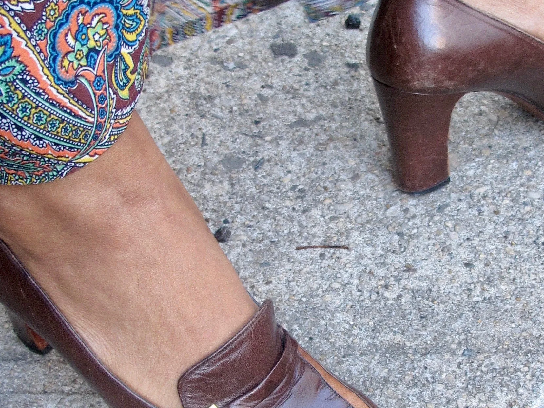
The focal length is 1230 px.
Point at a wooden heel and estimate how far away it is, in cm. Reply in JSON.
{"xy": [417, 136], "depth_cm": 82.8}
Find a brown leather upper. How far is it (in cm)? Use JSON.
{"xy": [529, 68], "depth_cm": 82.4}
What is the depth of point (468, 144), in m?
0.91
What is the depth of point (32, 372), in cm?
78.2
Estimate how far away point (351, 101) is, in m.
0.94
